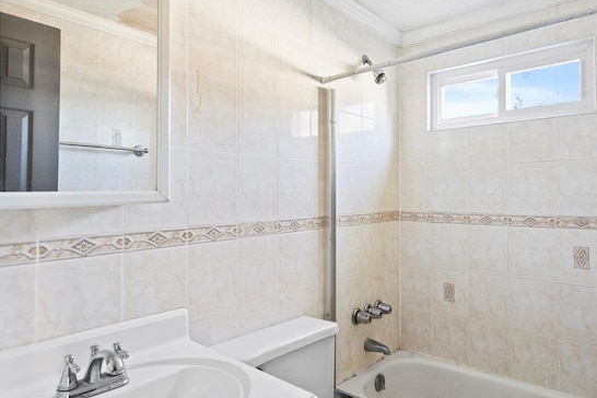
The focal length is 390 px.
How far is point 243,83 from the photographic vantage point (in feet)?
5.05

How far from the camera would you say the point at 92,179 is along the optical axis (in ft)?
3.58

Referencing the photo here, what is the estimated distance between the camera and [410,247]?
8.04 feet

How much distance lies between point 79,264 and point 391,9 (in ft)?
6.41

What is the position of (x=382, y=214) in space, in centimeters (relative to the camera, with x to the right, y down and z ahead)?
(50, 9, 235)

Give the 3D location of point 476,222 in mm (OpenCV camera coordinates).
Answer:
(1002, 132, 2188)

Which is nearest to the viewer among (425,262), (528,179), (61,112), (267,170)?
(61,112)

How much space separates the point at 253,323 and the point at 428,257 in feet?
4.11

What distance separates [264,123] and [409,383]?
170 centimetres

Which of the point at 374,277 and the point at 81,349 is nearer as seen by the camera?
the point at 81,349

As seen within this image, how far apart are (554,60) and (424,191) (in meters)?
0.97

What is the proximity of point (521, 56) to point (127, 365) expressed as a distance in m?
2.31

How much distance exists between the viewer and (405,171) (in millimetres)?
2475

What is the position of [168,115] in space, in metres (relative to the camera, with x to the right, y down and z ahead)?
(-0.39, -0.25, 1.20)

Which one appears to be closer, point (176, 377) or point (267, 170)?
point (176, 377)

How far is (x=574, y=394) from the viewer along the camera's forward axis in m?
1.89

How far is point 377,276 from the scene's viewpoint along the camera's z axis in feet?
7.58

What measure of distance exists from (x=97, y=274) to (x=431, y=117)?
1999 mm

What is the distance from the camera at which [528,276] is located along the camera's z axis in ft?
6.60

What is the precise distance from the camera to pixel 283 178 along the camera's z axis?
172 centimetres

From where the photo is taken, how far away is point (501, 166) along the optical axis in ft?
6.87

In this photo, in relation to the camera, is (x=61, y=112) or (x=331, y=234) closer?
(x=61, y=112)

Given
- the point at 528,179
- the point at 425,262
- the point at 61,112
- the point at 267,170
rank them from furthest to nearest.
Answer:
the point at 425,262 > the point at 528,179 > the point at 267,170 > the point at 61,112
